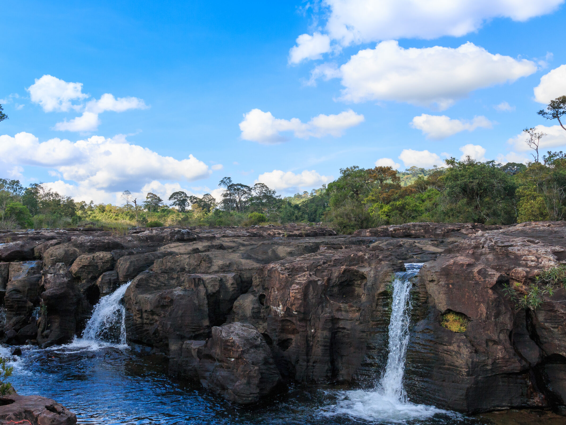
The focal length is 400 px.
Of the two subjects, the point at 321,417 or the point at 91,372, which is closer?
the point at 321,417

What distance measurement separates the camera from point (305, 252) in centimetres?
1628

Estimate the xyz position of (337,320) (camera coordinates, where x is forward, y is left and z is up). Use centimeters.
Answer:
(1105, -148, -295)

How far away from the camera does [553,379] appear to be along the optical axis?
29.6 ft

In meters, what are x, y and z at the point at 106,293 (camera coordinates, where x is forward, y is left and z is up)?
(15.75, 7.12, -3.26)

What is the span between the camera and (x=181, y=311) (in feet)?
41.0

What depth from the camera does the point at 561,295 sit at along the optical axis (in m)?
8.82

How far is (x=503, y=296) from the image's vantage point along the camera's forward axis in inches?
366

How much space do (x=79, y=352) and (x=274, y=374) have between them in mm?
7436

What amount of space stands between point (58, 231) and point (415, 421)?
29.5 meters

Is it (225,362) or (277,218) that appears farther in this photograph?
(277,218)

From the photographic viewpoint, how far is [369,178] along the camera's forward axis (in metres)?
55.9

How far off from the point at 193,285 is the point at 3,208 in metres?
43.1

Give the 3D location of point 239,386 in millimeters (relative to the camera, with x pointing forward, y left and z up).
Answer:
(9628, 1050, -4198)

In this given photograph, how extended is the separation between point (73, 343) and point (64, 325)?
79cm

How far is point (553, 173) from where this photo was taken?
3168cm

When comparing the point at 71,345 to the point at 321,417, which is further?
the point at 71,345

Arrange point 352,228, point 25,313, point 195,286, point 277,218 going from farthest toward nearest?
1. point 277,218
2. point 352,228
3. point 25,313
4. point 195,286

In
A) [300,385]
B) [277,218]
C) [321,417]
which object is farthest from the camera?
[277,218]

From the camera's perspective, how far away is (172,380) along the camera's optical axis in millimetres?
11148

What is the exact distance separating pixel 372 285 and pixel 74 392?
27.4 feet

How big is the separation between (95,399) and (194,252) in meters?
8.02

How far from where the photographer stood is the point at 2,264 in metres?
18.0
